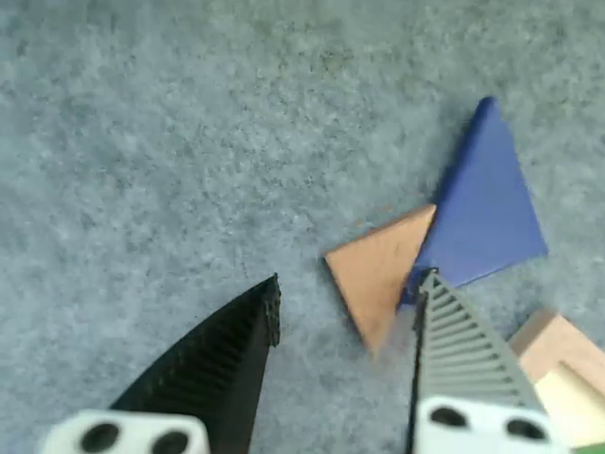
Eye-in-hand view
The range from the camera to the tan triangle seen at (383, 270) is 12.5cm.
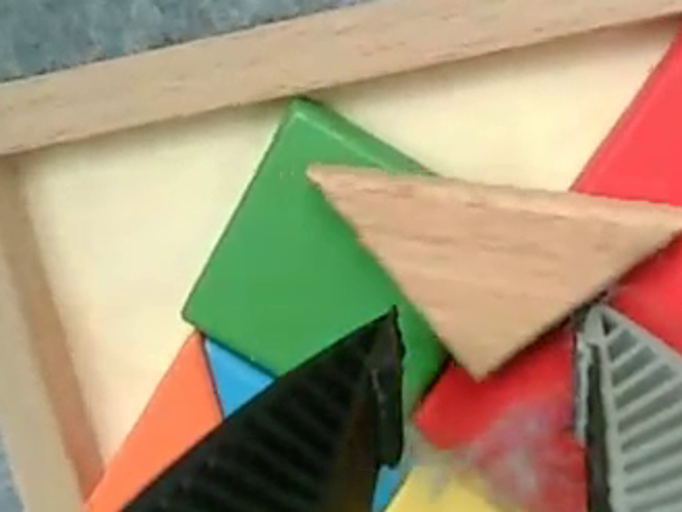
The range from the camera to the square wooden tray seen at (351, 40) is 12.2cm.
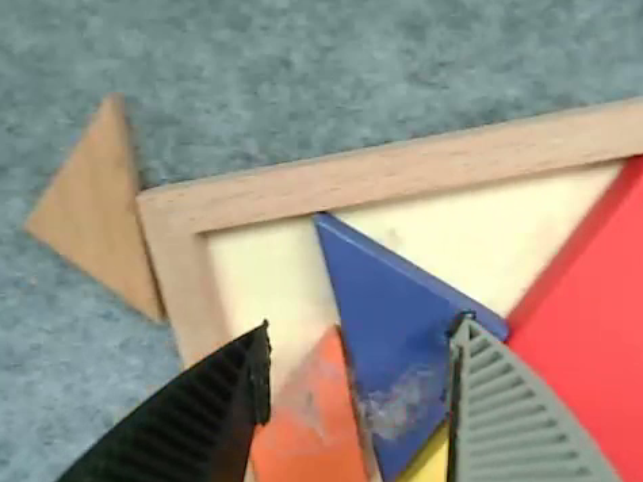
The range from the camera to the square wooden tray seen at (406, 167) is 12.1cm.
